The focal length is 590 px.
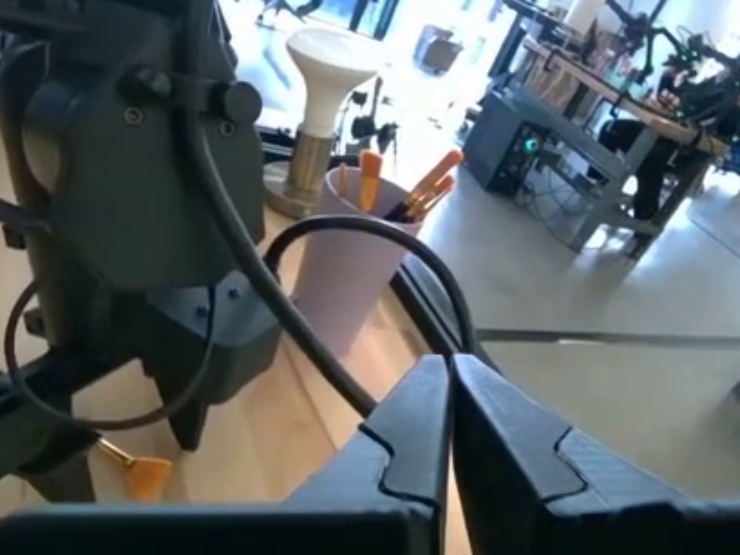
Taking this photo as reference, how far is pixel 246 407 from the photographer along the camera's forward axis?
38.7cm

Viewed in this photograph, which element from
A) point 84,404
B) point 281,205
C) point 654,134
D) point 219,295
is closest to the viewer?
point 219,295

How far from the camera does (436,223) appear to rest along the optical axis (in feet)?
9.778

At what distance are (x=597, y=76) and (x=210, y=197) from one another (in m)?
3.729

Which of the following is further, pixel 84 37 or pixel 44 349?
pixel 44 349

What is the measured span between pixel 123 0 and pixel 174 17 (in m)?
0.019

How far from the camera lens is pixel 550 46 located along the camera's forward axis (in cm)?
378.5

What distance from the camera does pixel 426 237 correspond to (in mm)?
2791

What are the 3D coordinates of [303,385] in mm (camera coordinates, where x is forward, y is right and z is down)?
(422, -47, 77)

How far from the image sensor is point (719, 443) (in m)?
2.220

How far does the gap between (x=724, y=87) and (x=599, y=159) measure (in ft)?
2.545

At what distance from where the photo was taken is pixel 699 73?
3.283 meters

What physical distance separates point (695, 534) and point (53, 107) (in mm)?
188

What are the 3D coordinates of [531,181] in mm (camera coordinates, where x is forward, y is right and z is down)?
(3744, 1041, -618)

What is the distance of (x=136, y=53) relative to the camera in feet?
0.543

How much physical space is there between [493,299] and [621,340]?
67.3cm

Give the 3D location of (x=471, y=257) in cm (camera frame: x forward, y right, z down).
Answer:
(280.7, 48.9, -9.6)

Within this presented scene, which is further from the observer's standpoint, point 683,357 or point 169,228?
point 683,357

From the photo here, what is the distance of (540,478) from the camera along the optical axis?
61mm

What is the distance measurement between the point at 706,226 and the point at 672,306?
2030 mm

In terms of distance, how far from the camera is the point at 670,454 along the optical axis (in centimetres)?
205.0

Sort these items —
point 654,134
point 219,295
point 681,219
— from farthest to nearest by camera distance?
point 681,219, point 654,134, point 219,295

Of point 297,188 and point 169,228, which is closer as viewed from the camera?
point 169,228
